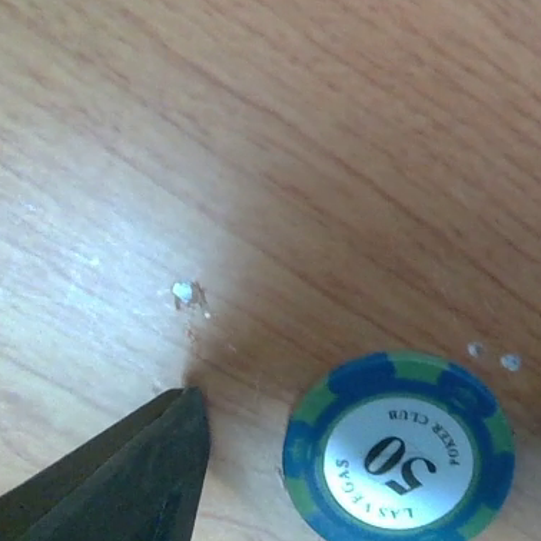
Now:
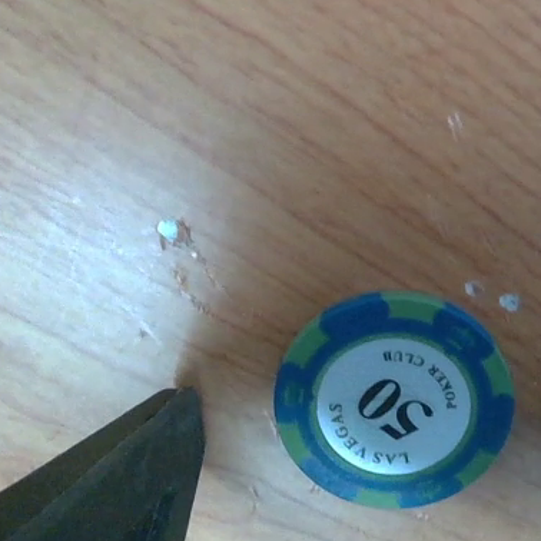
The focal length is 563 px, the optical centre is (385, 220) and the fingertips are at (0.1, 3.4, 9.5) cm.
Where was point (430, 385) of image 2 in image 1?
[433, 443]
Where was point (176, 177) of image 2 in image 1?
[192, 242]
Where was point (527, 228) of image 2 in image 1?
[528, 292]
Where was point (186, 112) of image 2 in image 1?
[203, 181]
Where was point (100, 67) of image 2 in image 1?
[122, 139]
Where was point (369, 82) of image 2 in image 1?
[378, 154]
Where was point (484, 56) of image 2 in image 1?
[488, 131]
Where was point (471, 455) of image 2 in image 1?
[473, 510]
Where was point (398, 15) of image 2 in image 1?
[406, 92]
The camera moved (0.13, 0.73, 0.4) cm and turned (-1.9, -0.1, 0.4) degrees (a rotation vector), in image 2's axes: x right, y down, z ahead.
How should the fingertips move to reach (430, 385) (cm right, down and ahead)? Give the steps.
In image 1: (433, 443)
Lens distortion: small
With the camera's turn undone = (433, 443) rotated by (1.9, 0.1, -0.4) degrees = (435, 421)
Disparity in y = 421 - 385 = 36 px
Pixels from centre = 421 - 220 = 201 px
Depth = (focal length · move down - pixels from centre · move ahead) / disparity = (563 · 0.73 - 201 · 0.4) / 36 = (410.99 - 80.4) / 36 = 330.59 / 36 = 9.2 cm
Right of the camera = (x - centre x) · depth / focal length = (430 - 385) · 9.2 / 563 = 0.7 cm
Down from the camera = (y - centre y) · depth / focal length = (385 - 220) · 9.2 / 563 = 2.7 cm
Offset = (right, down, depth) - fingertips = (0.7, 2.7, 9.2) - (0.1, 3.4, 9.5) = (0.6, -0.7, -0.3) cm
Between the fingers? yes
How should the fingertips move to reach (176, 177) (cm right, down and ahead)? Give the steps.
In image 1: (192, 242)
Lens distortion: small
With the camera's turn undone = (192, 242) rotated by (1.9, 0.1, -0.4) degrees = (193, 225)
Disparity in y = 225 - 177 = 48 px
Pixels from centre = 225 - 220 = 5 px
Depth = (focal length · move down - pixels from centre · move ahead) / disparity = (563 · 0.73 - 5 · 0.4) / 48 = (410.99 - 2) / 48 = 408.99 / 48 = 8.5 cm
Right of the camera = (x - centre x) · depth / focal length = (176 - 385) · 8.5 / 563 = -3.2 cm
Down from the camera = (y - centre y) · depth / focal length = (177 - 220) · 8.5 / 563 = -0.6 cm
Offset = (right, down, depth) - fingertips = (-3.2, -0.6, 8.5) - (0.1, 3.4, 9.5) = (-3.3, -4.0, -1.0) cm
Between the fingers? no
